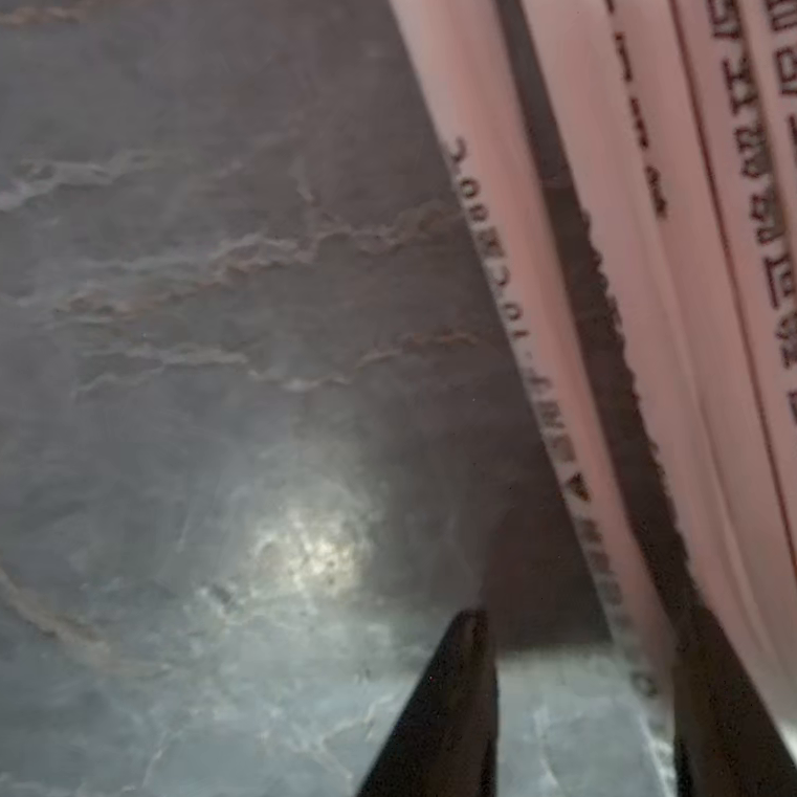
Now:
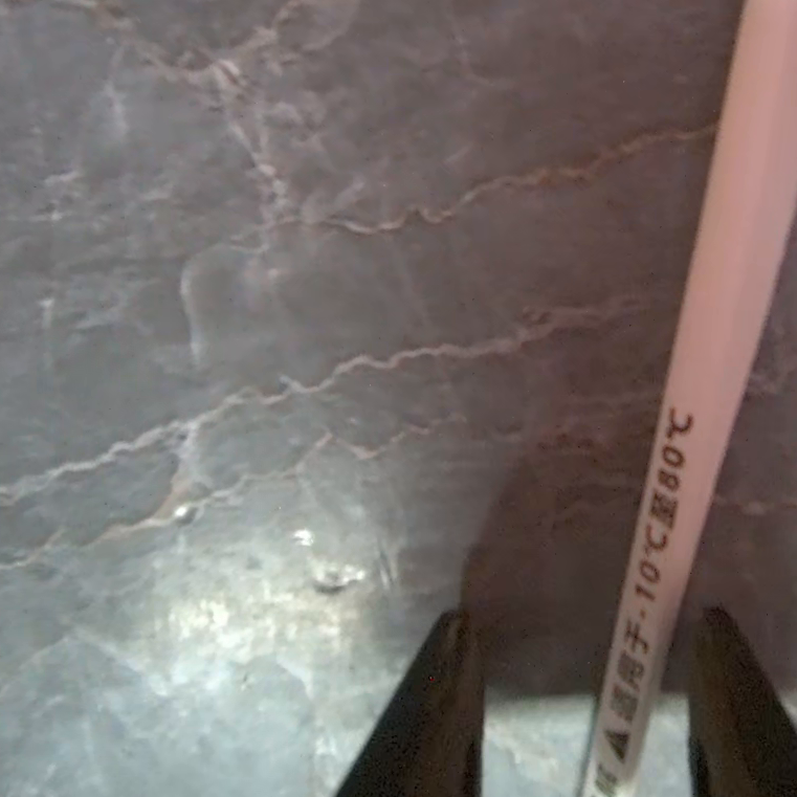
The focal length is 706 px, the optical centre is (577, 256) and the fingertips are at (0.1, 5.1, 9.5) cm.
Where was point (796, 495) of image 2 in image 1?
[339, 373]
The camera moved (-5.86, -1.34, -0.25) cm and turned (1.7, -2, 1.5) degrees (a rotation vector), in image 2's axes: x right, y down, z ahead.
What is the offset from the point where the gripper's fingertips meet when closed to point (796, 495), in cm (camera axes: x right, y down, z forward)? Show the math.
In image 1: (339, 373)
Lens distortion: small
With the camera's turn undone = (339, 373) rotated by (-1.7, 2, -1.5) degrees = (368, 399)
Shift in x = 368 - 796 = -428 px
Pixels from centre = 368 - 577 = -209 px
Depth = (focal length × move right - pixels from centre × move ahead) / shift = (706 × (-5.86) - (-209) × (-0.25)) / (-428) = (-4137.16 - 52.25) / (-428) = -4189.41 / (-428) = 9.8 cm
Right of the camera ≈ 3.0 cm
Down from the camera ≈ 3.1 cm
Offset = (right, down, depth) - fingertips = (3.0, 3.1, 9.8) - (0.1, 5.1, 9.5) = (2.9, -2.0, 0.3) cm
Would the fingertips close on that exact spot? maybe
